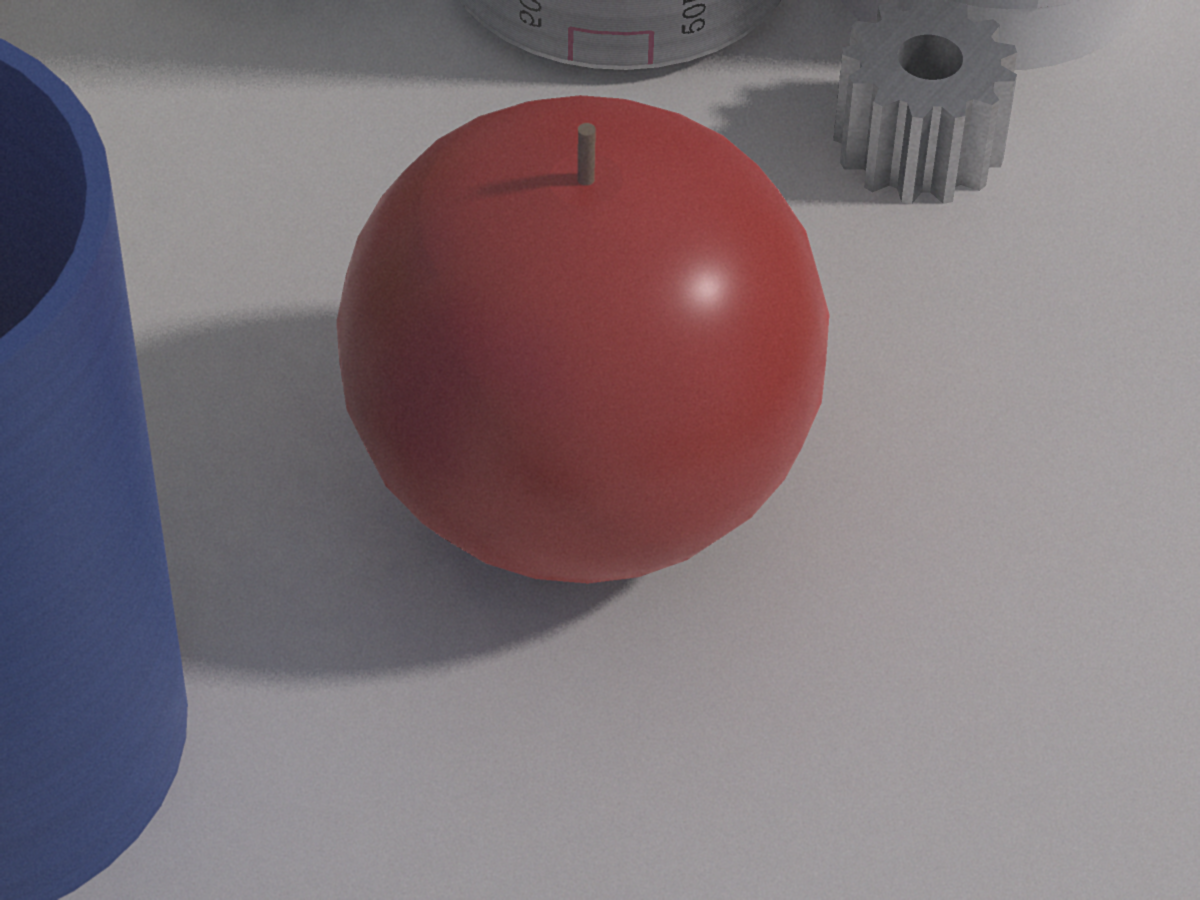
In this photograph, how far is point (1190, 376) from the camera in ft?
1.740

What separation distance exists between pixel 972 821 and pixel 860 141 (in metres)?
0.136

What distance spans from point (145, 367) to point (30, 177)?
0.341 feet

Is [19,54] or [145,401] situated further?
[145,401]

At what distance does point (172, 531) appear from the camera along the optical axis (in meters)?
0.506

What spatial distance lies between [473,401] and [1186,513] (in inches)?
5.00

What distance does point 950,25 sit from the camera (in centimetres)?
55.3

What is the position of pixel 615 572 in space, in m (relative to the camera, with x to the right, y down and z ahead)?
(0.002, 0.018, 0.477)

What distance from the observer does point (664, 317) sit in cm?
45.2

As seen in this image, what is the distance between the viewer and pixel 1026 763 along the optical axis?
48.0 centimetres

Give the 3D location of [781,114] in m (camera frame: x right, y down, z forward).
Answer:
(0.032, -0.060, 0.568)

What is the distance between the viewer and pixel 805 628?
1.627ft

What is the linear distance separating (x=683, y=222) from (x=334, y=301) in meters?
0.098

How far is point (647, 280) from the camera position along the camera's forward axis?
17.84 inches

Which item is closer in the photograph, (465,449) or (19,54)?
(19,54)

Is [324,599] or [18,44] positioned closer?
[324,599]

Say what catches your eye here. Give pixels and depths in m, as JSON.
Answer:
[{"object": "gear", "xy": [924, 100], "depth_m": 0.541}]

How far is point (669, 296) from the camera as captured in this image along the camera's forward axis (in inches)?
17.85
